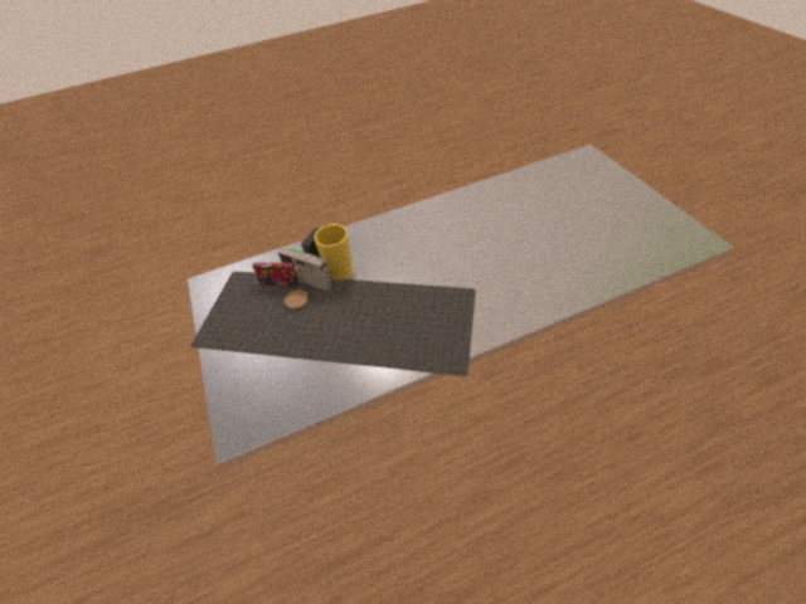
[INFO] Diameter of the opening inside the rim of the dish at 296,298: 5.3 centimetres
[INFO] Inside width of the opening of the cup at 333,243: 7.1 centimetres
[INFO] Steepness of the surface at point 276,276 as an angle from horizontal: 90 degrees
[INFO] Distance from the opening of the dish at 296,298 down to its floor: 0.8 centimetres
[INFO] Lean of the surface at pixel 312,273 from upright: 0 degrees
